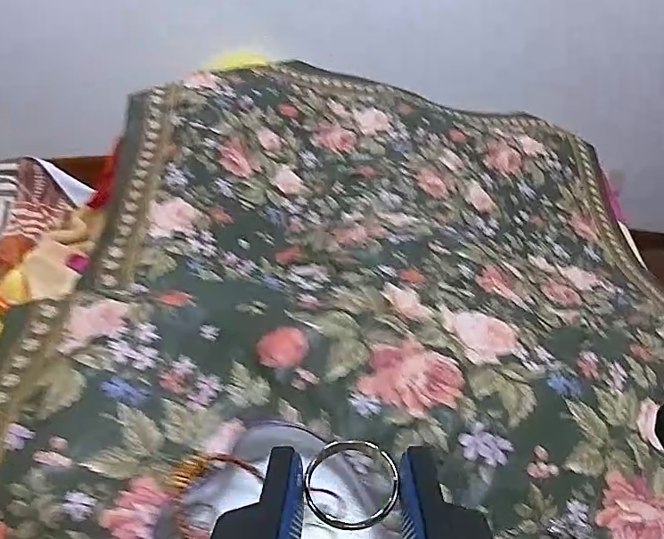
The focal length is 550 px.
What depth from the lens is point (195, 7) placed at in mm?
1338

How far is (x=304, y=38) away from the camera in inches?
56.21

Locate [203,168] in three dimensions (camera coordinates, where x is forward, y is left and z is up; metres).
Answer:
(0.617, 0.148, 0.118)

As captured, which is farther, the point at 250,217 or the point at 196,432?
the point at 250,217

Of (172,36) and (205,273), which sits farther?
(172,36)

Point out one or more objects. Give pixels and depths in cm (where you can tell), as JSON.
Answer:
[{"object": "plain silver ring", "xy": [353, 486]}, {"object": "red cord bracelet", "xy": [202, 463]}, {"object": "floral bedspread", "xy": [440, 289], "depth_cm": 39.5}]

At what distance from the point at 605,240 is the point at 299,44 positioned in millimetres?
1020

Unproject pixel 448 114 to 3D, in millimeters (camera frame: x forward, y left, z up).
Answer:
(857, -187, 255)

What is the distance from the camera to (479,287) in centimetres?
47.6

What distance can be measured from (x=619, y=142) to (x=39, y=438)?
1.909 meters

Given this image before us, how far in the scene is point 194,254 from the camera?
53.3 centimetres

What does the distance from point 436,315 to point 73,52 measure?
4.655ft

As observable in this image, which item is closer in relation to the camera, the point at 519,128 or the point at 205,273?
the point at 205,273

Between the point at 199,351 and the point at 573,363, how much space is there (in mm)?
237

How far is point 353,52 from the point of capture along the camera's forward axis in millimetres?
1462

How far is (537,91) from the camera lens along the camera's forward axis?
1564 millimetres

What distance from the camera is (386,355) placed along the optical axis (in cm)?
31.9

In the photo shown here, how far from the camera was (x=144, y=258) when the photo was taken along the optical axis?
20.31 inches
